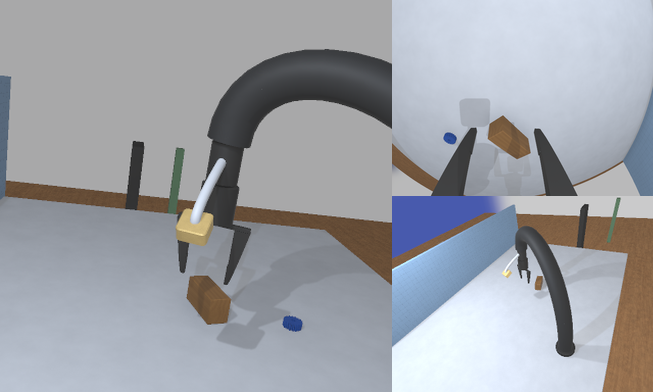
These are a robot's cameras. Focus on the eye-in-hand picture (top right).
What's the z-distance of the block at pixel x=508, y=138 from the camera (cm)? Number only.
24.8
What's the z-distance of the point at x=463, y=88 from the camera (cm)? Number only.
23.4
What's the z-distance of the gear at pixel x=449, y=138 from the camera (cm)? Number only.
28.3
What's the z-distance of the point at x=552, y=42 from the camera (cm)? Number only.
21.0
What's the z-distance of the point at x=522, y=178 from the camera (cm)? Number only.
46.6
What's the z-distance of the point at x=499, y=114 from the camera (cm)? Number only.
27.7
